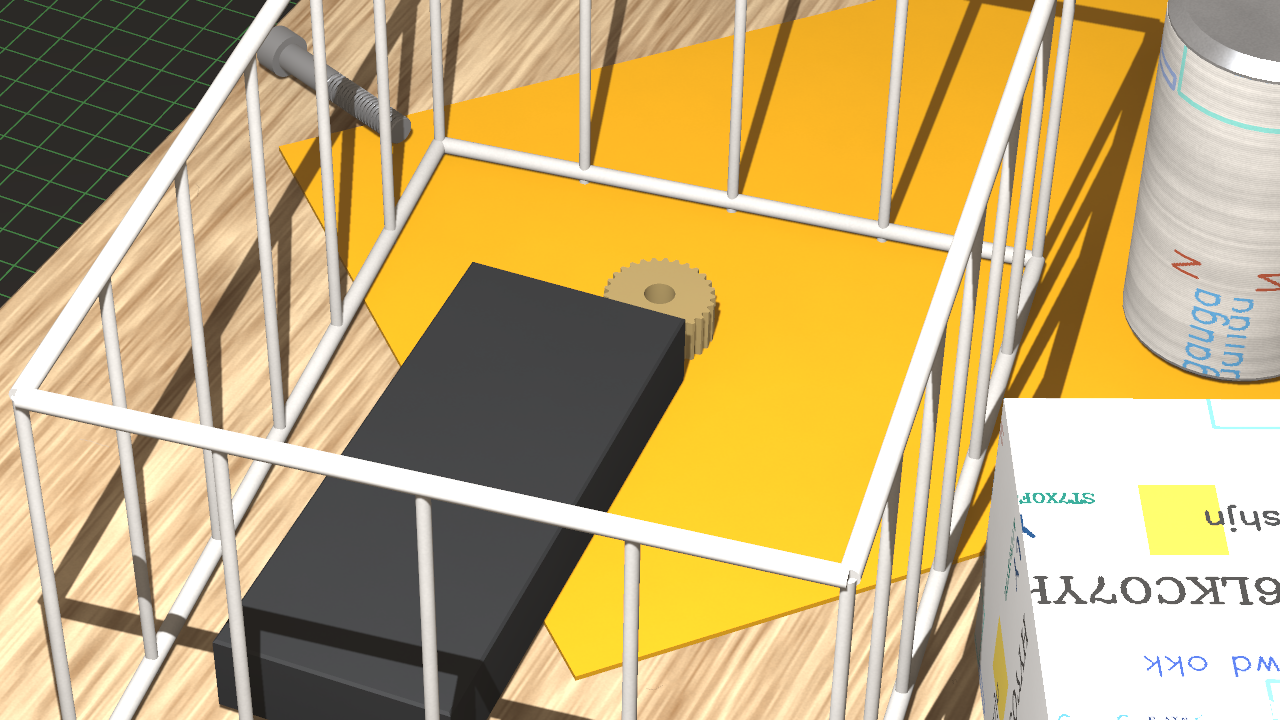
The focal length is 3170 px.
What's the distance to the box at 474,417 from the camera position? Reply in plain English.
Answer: The box at 474,417 lies at roughly 92.6 cm from the camera.
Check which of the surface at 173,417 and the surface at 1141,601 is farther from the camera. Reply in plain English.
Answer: Between the surface at 173,417 and the surface at 1141,601, the one lying at greater depth is the surface at 173,417.
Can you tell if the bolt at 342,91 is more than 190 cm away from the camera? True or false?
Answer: False
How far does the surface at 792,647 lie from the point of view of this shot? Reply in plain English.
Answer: The surface at 792,647 is at a depth of 89.8 cm.
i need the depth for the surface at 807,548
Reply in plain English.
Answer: The surface at 807,548 sits 92.5 cm from the camera.
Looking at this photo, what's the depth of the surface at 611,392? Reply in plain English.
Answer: The surface at 611,392 has a depth from the camera of 93.5 cm.
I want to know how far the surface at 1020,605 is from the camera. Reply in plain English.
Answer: The camera sees the surface at 1020,605 at a depth of 80.5 cm.
